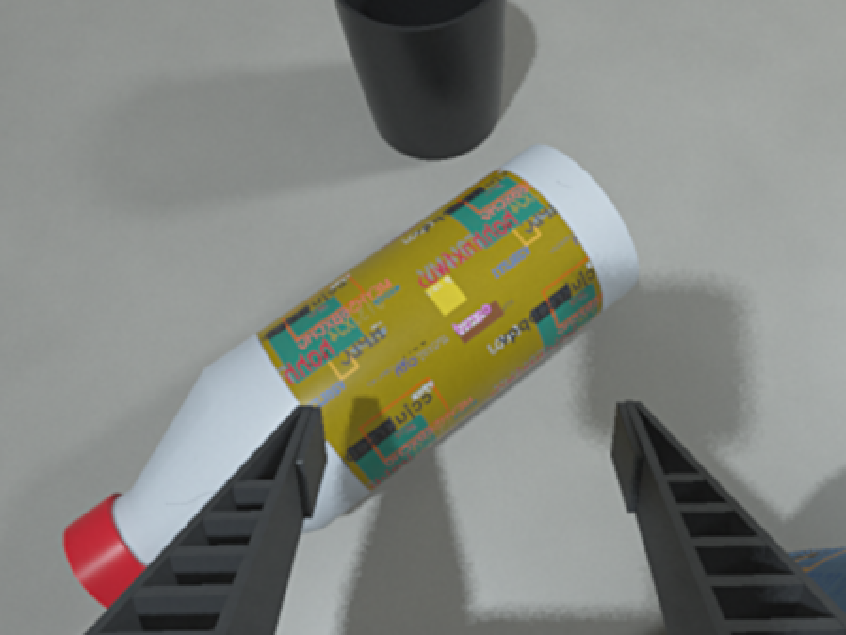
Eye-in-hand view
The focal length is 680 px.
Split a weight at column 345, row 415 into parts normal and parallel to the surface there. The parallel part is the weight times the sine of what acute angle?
Approx. 30 degrees.
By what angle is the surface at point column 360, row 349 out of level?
Approx. 7 degrees.
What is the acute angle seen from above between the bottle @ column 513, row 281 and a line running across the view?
Approx. 36 degrees.
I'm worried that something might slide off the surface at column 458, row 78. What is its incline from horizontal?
Approx. 89 degrees.
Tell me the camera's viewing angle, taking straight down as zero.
Approx. 21 degrees.
